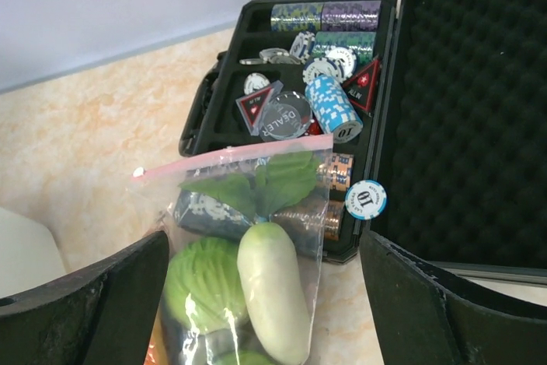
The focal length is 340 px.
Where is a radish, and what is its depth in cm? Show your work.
Position in the image: (273, 293)
Edge pixels: (245, 302), (302, 289)
Size in pixels = √((302 - 245)² + (302 - 289)²) = 58 px
Physical size ≈ 5.2 cm
Depth = focal length × physical size / size in pixels = 340 × 5.2 / 58 = 30.5 cm
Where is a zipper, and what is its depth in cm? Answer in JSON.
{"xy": [234, 159], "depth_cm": 36.0}
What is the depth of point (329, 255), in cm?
33.0
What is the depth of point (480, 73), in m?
0.305
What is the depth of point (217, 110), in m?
0.424
